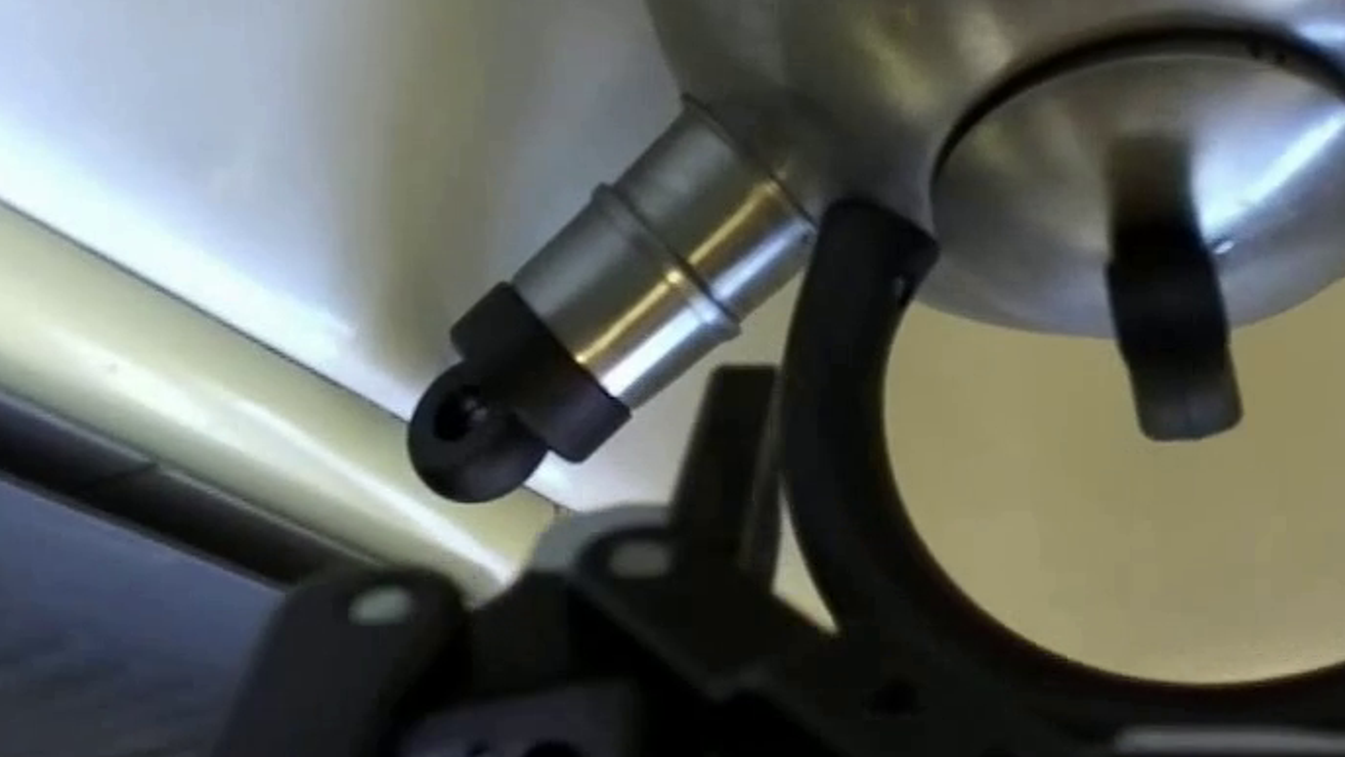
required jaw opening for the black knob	1.7 centimetres
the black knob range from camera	21.7 centimetres
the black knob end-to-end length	3.4 centimetres
